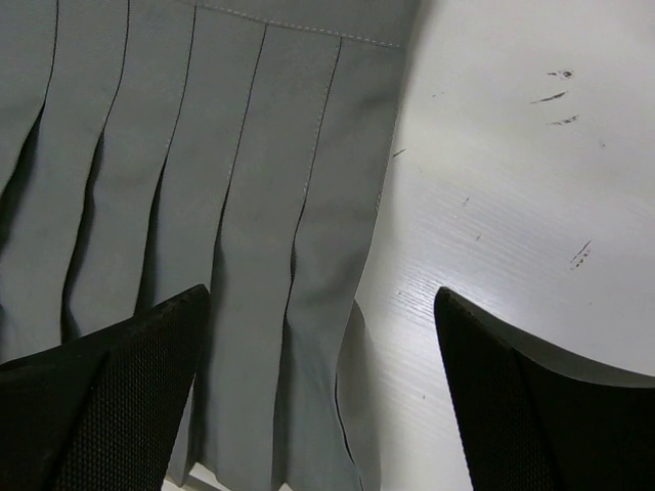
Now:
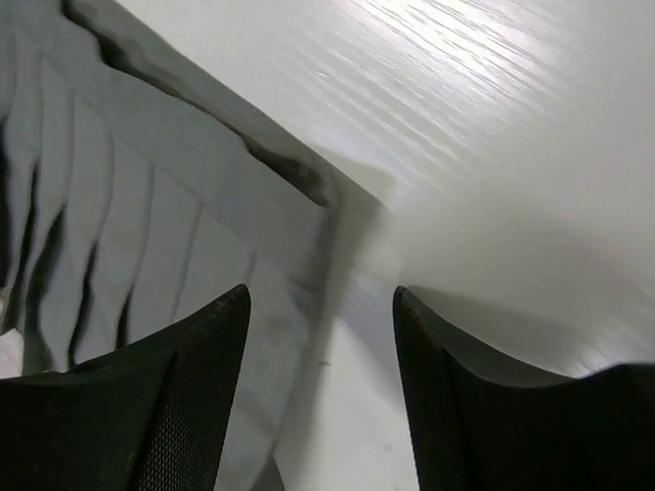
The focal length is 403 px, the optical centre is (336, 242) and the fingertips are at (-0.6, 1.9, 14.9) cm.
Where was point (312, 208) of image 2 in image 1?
out of view
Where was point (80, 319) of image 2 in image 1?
[76, 253]
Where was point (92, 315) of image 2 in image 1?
[93, 239]
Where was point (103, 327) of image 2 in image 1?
[119, 244]
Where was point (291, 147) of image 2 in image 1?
out of view
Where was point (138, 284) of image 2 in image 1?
[170, 158]
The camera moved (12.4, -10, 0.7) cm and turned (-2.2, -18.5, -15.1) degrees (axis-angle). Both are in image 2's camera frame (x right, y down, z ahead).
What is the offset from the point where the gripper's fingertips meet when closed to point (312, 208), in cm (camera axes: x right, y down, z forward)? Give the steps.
Match in image 1: out of view, so can't triangulate
Depth ≈ 15.4 cm
Right of the camera = (x - centre x) * depth / focal length = (312 - 336) * 15.4 / 403 = -0.9 cm
Down from the camera = (y - centre y) * depth / focal length = (208 - 242) * 15.4 / 403 = -1.3 cm
Offset = (right, down, depth) - fingertips = (-0.9, -1.3, 15.4) - (-0.6, 1.9, 14.9) = (-0.3, -3.2, 0.5) cm
Would the fingertips close on that exact spot? no
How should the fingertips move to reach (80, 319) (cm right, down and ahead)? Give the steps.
Match in image 1: (76, 253)
Lens distortion: small
With the camera's turn undone = (76, 253) rotated by (2.2, 18.5, 15.1) degrees = (238, 194)
Parallax in x = 238 - 80 = 158 px
Pixels from centre = 238 - 336 = -98 px
Depth = (focal length * move right - pixels from centre * move ahead) / parallax = (403 * 12.4 - (-98) * 0.7) / 158 = (4997.2 - (-68.6)) / 158 = 5065.8 / 158 = 32.1 cm
Right of the camera ≈ -20.7 cm
Down from the camera ≈ 6.2 cm
Offset = (right, down, depth) - fingertips = (-20.7, 6.2, 32.1) - (-0.6, 1.9, 14.9) = (-20.1, 4.3, 17.2) cm
Would the fingertips close on that exact spot? no
